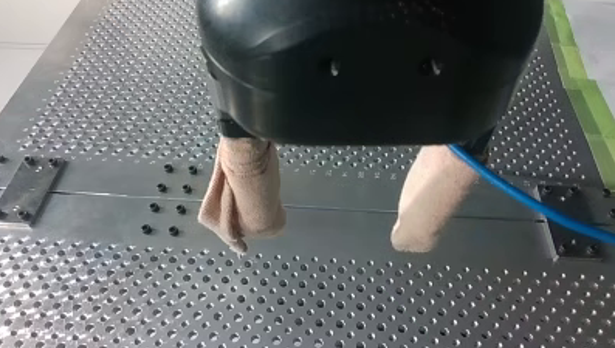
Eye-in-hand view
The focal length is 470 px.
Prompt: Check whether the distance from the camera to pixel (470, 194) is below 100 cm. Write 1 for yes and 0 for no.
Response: 1

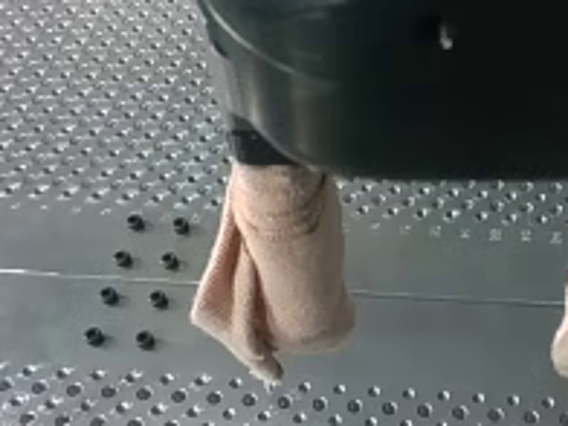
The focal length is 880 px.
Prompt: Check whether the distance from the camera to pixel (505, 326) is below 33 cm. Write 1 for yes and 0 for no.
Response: 0

